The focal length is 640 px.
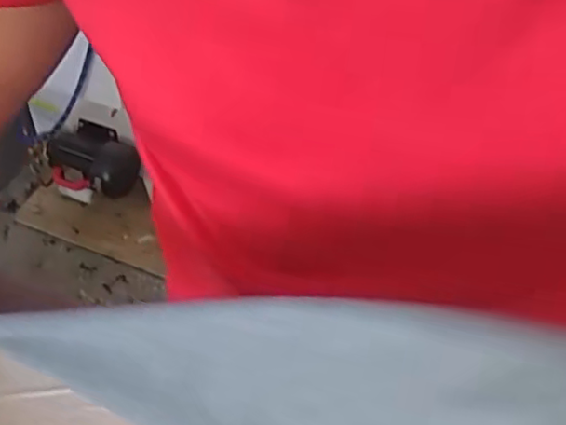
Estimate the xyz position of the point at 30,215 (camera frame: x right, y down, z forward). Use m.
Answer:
(-0.600, 0.006, 1.468)

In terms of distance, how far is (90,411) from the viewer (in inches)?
19.90

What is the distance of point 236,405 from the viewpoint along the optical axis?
27.2 cm

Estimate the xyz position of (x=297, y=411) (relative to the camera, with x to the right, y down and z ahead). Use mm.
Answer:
(5, 80, 255)

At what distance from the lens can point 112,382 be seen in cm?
31.0

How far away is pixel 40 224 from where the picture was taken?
1.466 m

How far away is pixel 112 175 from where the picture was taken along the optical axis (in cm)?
136.2

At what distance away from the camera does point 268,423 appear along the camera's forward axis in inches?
10.36

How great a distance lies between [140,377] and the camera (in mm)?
302

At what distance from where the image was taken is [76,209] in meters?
1.502

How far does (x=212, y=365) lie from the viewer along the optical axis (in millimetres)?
278
